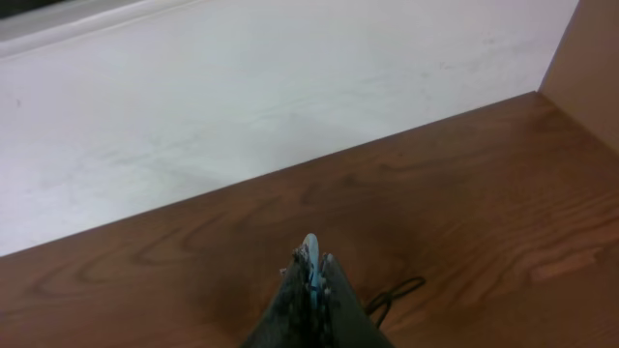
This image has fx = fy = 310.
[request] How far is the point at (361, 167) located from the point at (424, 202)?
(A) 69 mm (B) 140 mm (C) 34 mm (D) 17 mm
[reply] B
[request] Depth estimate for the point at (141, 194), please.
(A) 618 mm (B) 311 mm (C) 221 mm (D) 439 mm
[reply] A
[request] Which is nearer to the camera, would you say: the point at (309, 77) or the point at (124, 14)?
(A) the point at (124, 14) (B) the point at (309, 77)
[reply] A
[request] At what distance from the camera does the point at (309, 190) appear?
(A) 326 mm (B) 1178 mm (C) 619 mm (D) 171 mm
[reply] C
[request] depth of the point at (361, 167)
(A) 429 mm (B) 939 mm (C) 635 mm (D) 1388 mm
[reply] C
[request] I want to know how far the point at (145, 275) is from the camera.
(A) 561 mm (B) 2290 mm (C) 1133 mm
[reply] A
